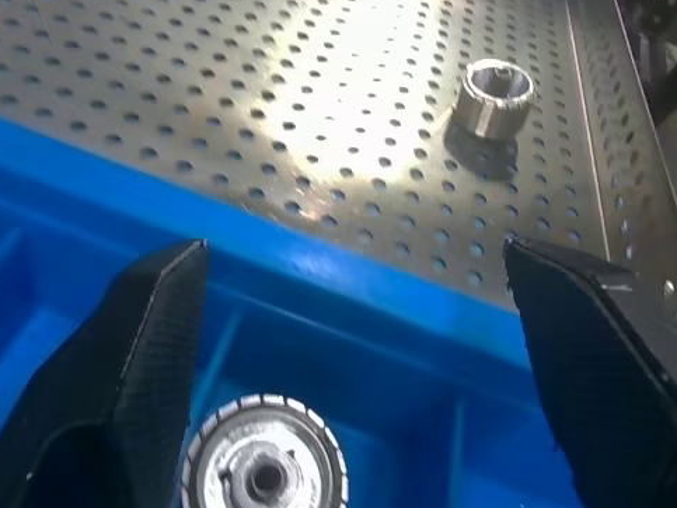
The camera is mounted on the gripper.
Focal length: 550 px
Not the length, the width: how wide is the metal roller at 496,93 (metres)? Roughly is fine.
About 0.04 metres, judging by the image.
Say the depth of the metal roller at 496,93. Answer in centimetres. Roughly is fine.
29 centimetres from the camera.
